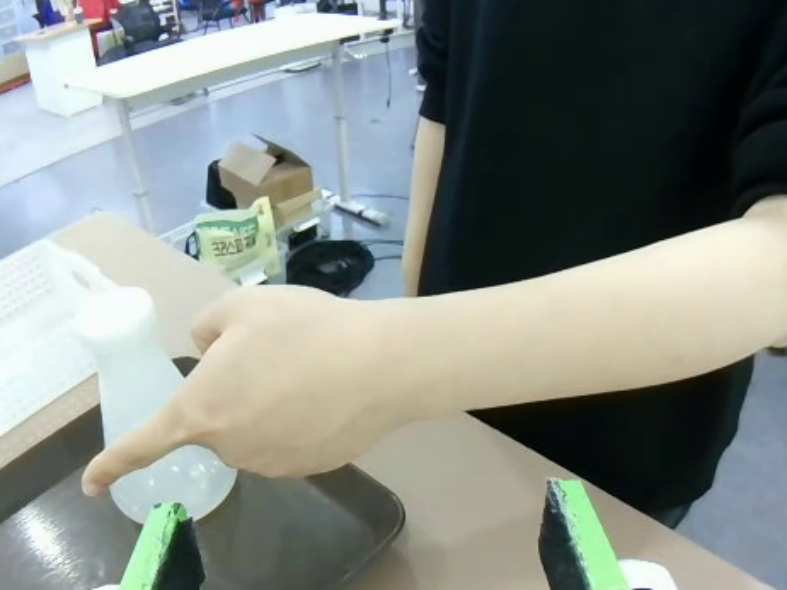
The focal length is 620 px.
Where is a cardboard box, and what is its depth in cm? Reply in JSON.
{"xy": [273, 171], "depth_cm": 223.6}
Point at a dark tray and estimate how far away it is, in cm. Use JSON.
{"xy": [0, 563], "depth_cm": 41.8}
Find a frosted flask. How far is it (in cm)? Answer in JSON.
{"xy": [140, 379], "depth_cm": 37.7}
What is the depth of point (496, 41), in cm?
38.1
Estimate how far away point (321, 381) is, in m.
0.241
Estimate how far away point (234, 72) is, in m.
1.757
